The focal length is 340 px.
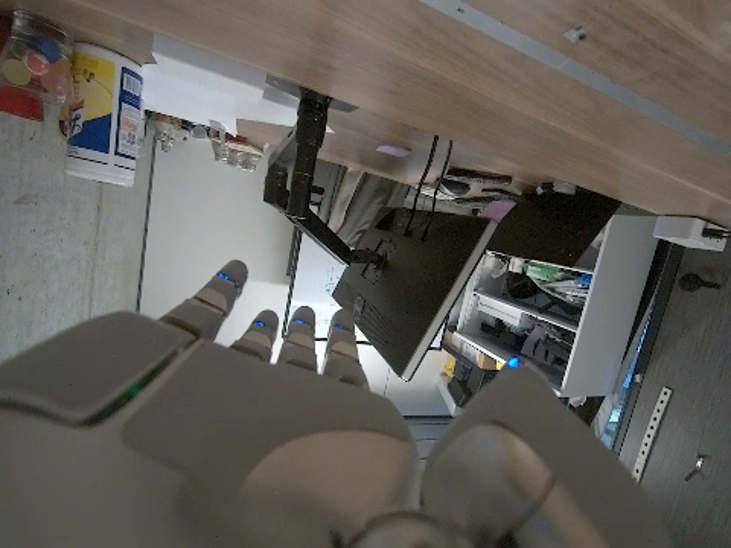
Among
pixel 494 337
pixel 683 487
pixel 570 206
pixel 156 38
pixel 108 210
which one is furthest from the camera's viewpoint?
pixel 494 337

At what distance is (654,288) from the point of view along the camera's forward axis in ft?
5.51

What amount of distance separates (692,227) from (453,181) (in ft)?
1.85

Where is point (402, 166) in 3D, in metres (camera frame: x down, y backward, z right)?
(-0.298, -1.025, 0.112)

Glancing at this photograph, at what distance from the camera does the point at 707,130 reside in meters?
0.35

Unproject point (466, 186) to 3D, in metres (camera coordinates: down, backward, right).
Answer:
(-0.254, -1.074, 0.319)

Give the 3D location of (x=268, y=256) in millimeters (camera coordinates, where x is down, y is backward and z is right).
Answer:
(-100, -2119, -610)

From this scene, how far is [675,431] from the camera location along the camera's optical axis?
5.077 feet

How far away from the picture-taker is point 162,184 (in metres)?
1.87

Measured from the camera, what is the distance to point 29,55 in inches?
20.14

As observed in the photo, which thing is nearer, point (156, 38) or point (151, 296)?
point (156, 38)

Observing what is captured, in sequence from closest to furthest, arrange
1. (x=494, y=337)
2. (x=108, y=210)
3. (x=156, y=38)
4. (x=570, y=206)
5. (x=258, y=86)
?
(x=156, y=38) → (x=258, y=86) → (x=570, y=206) → (x=108, y=210) → (x=494, y=337)

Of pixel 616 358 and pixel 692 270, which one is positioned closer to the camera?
pixel 692 270

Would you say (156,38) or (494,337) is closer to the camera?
(156,38)

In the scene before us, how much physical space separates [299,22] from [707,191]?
65.1 cm

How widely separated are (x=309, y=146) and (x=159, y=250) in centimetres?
177.6

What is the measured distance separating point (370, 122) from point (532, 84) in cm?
37.9

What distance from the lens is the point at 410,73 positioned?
36.4 centimetres

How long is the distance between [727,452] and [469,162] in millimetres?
1659

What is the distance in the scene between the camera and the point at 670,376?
158.4 cm

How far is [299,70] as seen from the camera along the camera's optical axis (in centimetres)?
41.0

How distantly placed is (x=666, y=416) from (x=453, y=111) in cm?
191.1

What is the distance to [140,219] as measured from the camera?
179.9 cm
